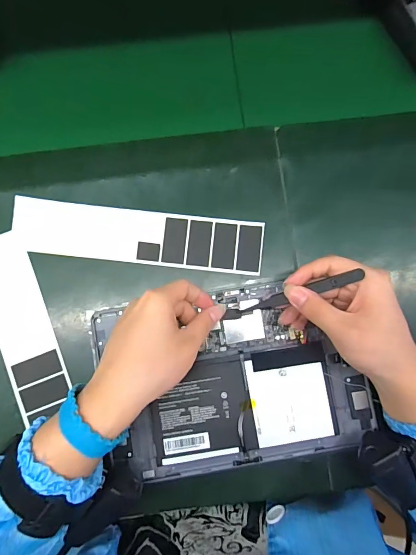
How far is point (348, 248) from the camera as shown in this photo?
39.3 centimetres

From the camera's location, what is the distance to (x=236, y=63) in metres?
0.42

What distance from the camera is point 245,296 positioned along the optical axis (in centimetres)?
36.0

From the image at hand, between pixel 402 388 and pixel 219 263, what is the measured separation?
0.20 metres

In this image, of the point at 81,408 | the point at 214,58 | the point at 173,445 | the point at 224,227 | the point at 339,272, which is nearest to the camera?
the point at 81,408

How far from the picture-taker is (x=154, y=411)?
34.9cm

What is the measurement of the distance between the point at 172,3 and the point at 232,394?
562mm

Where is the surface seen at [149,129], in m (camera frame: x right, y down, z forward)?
(-0.074, -0.190, 0.463)

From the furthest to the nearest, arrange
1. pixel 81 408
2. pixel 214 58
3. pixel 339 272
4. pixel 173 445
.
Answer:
pixel 214 58, pixel 173 445, pixel 339 272, pixel 81 408

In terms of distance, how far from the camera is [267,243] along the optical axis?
39.0 centimetres

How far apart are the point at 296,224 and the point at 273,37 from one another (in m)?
0.23

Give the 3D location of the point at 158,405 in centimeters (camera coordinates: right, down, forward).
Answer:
(-4.8, 12.3, 34.9)

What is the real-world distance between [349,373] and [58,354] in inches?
11.66

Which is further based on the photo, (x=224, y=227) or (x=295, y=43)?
(x=295, y=43)

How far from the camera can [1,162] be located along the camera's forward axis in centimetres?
39.8

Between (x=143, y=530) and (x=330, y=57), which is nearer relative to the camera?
(x=143, y=530)

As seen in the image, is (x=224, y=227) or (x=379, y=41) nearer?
(x=224, y=227)

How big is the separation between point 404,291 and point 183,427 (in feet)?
0.89

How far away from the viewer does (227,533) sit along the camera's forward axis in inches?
13.39

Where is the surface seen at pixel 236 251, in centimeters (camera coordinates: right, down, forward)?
(3.1, -2.9, 39.0)

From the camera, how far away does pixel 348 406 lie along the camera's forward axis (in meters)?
0.35

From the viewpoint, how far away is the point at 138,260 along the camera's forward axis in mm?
391

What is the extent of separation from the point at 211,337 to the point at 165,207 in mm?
150
